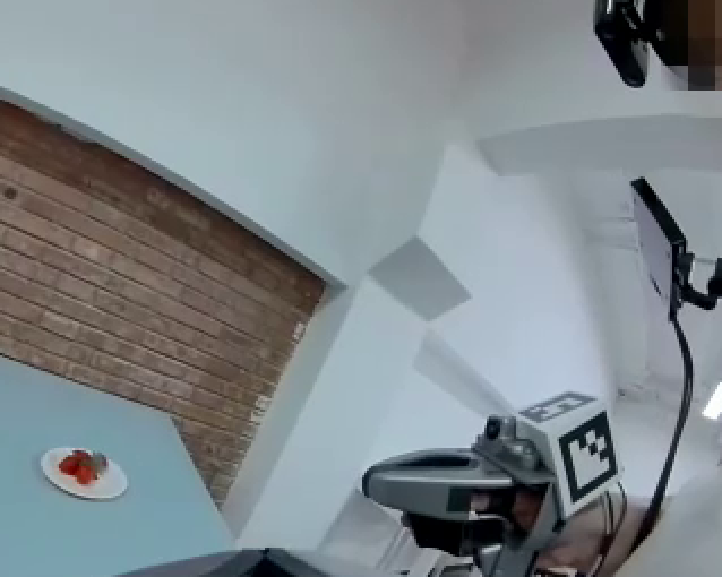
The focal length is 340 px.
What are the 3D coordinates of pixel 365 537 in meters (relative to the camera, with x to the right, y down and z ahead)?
(0.100, 1.380, 1.625)

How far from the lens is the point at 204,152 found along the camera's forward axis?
88.6 cm

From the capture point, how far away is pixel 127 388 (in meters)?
0.850

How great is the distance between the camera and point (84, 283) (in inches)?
30.56

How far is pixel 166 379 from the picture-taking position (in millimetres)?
935

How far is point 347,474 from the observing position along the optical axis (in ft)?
3.965

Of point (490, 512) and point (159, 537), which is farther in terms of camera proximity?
point (159, 537)

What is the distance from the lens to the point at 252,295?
113.8 centimetres

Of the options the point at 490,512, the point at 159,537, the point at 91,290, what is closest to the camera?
the point at 490,512

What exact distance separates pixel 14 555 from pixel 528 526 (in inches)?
20.00

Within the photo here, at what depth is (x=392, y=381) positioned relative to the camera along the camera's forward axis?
4.341 ft

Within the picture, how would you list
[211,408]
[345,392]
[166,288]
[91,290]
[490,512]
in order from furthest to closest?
1. [345,392]
2. [211,408]
3. [166,288]
4. [91,290]
5. [490,512]

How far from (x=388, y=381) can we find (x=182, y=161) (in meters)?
1.018

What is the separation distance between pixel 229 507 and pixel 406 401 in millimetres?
934

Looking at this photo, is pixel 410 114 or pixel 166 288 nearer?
pixel 166 288

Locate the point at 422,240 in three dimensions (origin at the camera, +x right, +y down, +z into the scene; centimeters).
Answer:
(19.1, -15.0, 113.5)

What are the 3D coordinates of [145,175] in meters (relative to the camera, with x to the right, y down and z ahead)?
(-0.600, -0.369, 0.894)

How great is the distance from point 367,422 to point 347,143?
1.001m

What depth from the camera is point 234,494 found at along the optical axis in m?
1.051

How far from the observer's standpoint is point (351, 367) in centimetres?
118.2

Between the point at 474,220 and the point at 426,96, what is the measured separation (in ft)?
1.891

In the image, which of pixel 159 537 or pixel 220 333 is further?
pixel 220 333

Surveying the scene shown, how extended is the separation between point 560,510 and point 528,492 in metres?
0.027
